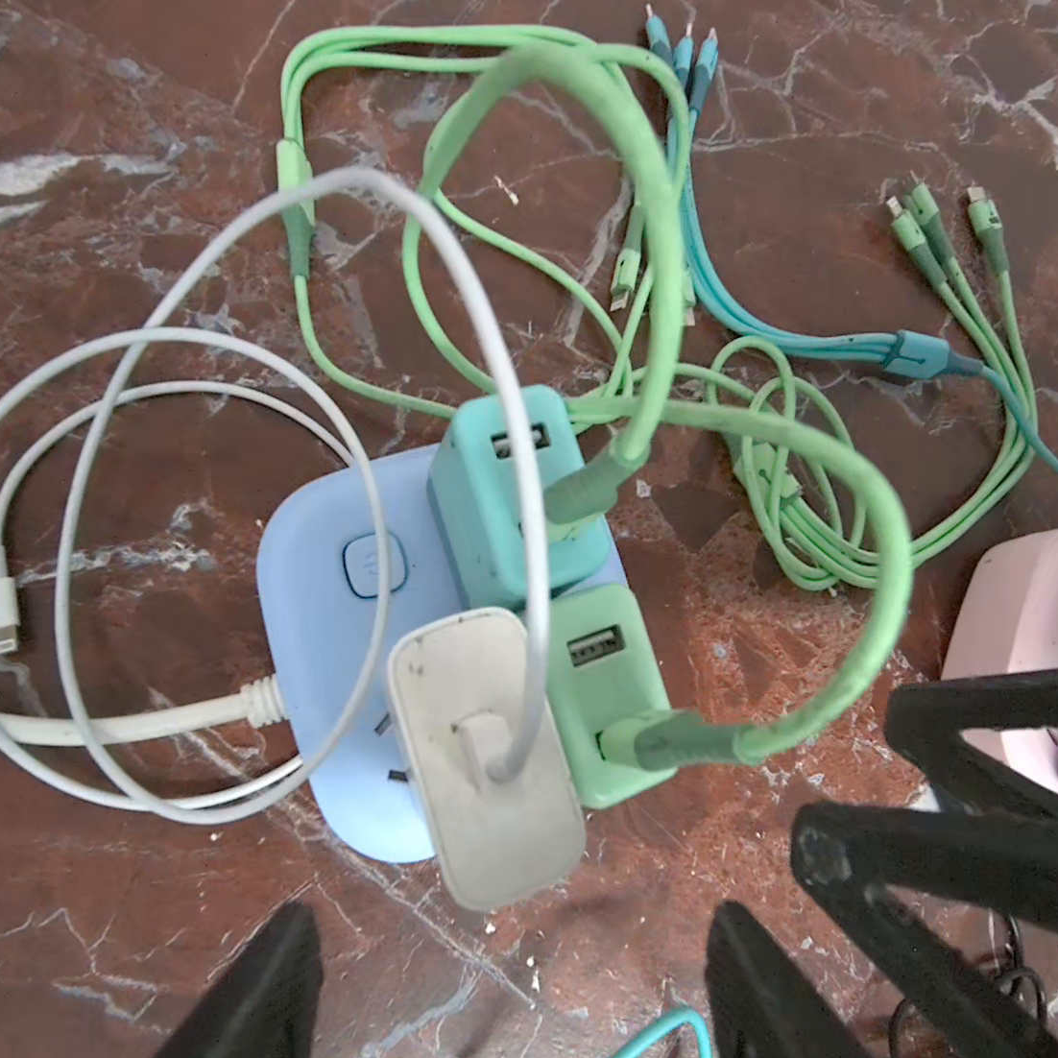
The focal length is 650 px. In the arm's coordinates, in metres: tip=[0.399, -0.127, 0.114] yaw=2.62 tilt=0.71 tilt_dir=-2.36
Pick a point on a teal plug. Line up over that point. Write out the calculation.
Teal plug: pixel (470, 473)
Spot straight below the gripper: (489, 919)
Offset right in the image ≈ -0.001 m
Offset up in the image ≈ 0.077 m
Image right, in the arm's axes = (cos(yaw), sin(yaw)) = (cos(2.62), sin(2.62)) = (-0.867, 0.498)
Image up, in the arm's axes = (-sin(yaw), cos(yaw)) = (-0.498, -0.867)
Move = offset right × image right + offset up × image up = -0.001 × (-0.867, 0.498) + 0.077 × (-0.498, -0.867) = (-0.037, -0.067) m
New position = tip + move = (0.399, -0.127) + (-0.037, -0.067) = (0.362, -0.194) m
Distance to move = √((-0.037)² + (-0.067)²) = 0.077 m
Lined up before the move (within 0.02 m)? 0.077 ≥ 0.02, so no
